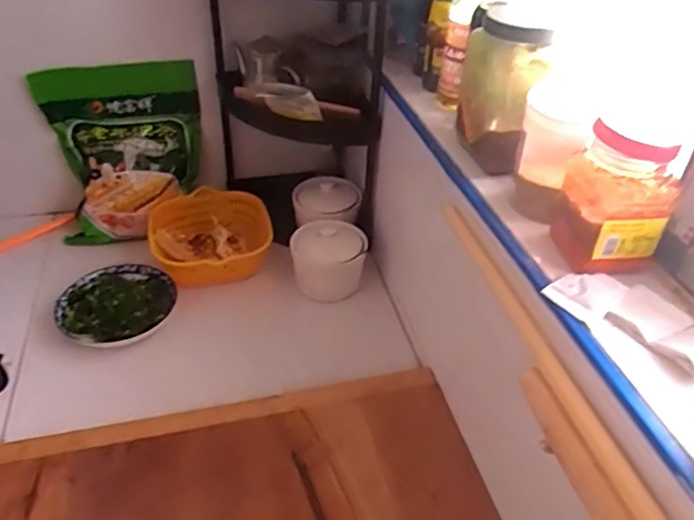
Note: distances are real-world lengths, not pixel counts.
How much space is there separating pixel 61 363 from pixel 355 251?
0.48m

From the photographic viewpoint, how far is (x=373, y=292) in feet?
3.35

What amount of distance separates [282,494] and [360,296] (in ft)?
1.30

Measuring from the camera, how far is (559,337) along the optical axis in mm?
510

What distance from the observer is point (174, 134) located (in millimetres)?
1122

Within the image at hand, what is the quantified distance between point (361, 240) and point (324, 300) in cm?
11.9

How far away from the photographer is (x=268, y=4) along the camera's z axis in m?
0.90

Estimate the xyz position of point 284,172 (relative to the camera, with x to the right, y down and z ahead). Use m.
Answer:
(-0.129, -0.182, 1.222)

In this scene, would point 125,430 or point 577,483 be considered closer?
point 577,483

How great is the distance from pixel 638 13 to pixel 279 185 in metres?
0.74

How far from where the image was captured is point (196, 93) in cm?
111.1

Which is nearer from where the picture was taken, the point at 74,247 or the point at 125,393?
the point at 125,393

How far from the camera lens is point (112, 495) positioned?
2.295 ft

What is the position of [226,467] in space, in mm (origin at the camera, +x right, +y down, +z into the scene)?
(-144, 248, 717)

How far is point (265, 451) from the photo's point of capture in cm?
73.1

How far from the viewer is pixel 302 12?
0.97m

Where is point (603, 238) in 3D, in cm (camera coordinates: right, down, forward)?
(22.5, -1.9, 51.7)

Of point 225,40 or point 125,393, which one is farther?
point 225,40

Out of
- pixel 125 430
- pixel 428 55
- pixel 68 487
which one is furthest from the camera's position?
pixel 428 55

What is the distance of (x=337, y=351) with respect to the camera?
981mm

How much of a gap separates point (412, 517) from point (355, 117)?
605 mm

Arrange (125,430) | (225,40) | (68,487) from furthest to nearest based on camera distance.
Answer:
(225,40)
(125,430)
(68,487)

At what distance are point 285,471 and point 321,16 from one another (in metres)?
0.73
